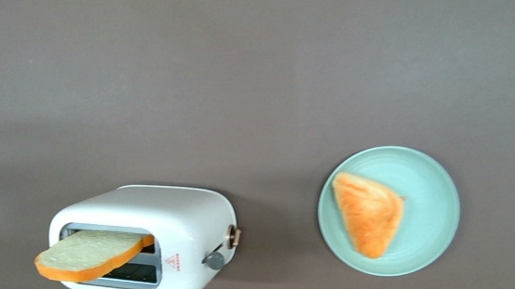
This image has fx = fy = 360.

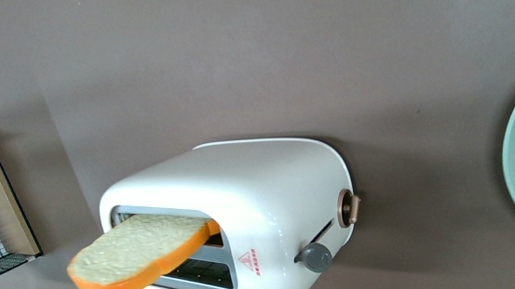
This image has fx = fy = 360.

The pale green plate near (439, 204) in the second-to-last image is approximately twenty-one centimetres in width.
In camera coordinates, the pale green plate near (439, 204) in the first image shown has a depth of fifty-three centimetres.
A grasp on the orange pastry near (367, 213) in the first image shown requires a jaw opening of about ten centimetres.
